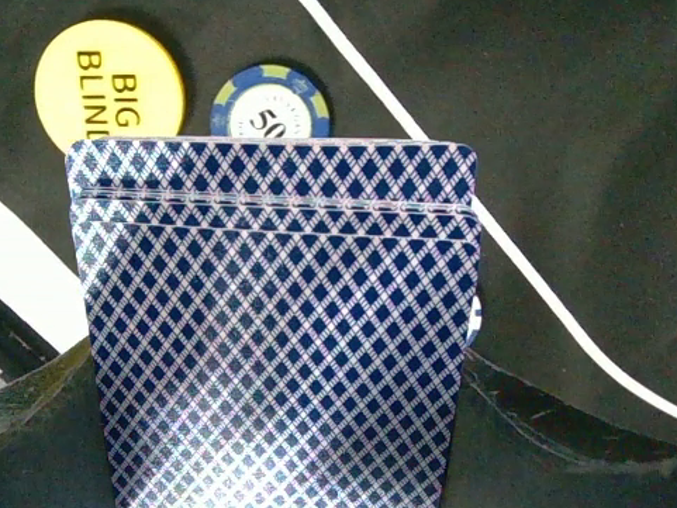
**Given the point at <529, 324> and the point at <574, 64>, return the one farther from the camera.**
The point at <529, 324>

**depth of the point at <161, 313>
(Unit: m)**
0.098 meters

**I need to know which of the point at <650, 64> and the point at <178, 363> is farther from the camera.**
The point at <650, 64>

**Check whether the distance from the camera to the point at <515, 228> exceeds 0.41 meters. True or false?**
False

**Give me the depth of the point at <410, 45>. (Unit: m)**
0.196 meters

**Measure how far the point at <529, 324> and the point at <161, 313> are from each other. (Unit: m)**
0.170 meters

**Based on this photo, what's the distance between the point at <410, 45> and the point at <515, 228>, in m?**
0.073 meters

